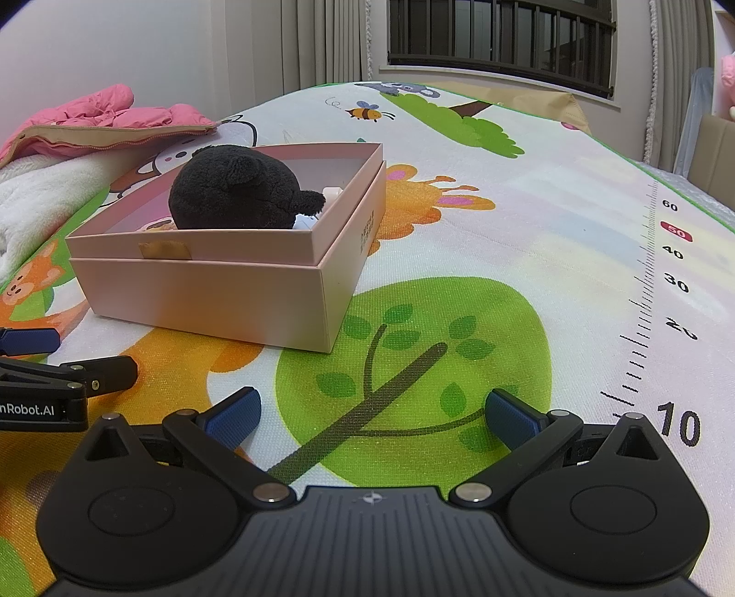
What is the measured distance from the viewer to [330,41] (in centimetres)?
154.1

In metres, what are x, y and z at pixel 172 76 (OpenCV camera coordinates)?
(-0.723, -0.830, 0.925)

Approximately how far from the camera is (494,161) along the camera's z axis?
468mm

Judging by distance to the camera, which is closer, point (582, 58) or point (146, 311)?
point (146, 311)

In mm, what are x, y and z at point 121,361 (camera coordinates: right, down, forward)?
(-129, 32, 144)

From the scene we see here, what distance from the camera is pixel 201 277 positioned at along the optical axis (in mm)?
158

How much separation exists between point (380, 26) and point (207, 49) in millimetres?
1035

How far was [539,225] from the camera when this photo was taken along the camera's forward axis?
29.6 centimetres

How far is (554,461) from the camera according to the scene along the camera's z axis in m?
0.064

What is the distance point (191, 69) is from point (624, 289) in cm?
148.5

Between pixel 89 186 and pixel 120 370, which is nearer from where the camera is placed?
pixel 120 370

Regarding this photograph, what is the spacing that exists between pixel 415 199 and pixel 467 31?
1960mm

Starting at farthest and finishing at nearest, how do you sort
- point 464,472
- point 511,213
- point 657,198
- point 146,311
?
point 657,198
point 511,213
point 146,311
point 464,472

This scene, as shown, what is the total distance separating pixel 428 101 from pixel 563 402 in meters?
0.626

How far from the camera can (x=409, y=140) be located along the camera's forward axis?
1.620 feet

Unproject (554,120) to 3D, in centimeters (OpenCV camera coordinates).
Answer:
(42.6, -41.4, 62.7)

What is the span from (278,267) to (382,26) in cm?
208.8

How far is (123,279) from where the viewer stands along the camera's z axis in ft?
0.564

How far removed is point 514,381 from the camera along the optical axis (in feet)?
0.502

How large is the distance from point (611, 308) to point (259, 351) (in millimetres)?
223

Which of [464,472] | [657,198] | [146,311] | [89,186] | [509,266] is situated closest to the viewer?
[464,472]

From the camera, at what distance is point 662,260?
26.0 cm

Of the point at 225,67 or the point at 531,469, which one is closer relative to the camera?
the point at 531,469
